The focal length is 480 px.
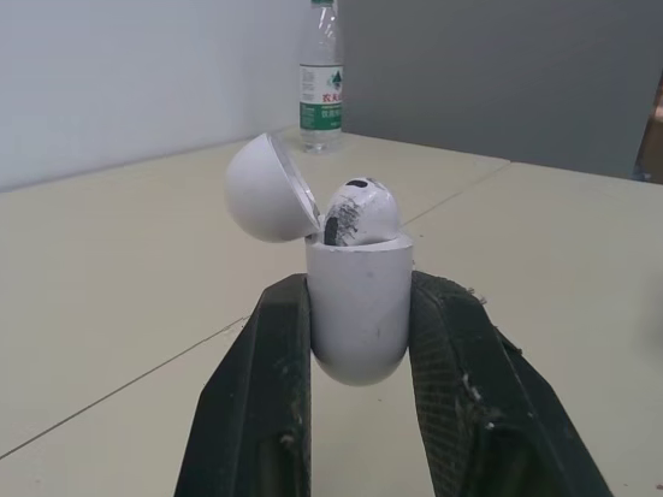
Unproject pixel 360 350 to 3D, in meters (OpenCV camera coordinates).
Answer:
(0.005, 0.018, 0.084)

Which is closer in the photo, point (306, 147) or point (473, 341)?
point (473, 341)

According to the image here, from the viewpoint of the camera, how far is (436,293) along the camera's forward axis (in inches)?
3.19

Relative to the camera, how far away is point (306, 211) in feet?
0.266

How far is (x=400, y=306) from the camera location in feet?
0.279

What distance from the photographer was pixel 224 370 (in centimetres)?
6.8

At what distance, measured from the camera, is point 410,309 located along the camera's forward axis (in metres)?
0.089

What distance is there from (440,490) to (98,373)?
0.772 feet

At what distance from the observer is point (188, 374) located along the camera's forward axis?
25.7cm

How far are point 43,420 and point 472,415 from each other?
0.774ft

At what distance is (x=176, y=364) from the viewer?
0.264m

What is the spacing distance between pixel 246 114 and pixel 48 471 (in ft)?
2.190

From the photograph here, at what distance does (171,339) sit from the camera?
286mm

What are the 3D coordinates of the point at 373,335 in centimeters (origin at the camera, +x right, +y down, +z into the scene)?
(0.7, 1.5, 8.4)

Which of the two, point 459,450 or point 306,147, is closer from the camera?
point 459,450

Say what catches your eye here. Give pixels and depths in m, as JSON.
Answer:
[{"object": "earbud case", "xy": [356, 303], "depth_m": 0.082}]

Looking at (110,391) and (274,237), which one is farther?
(110,391)
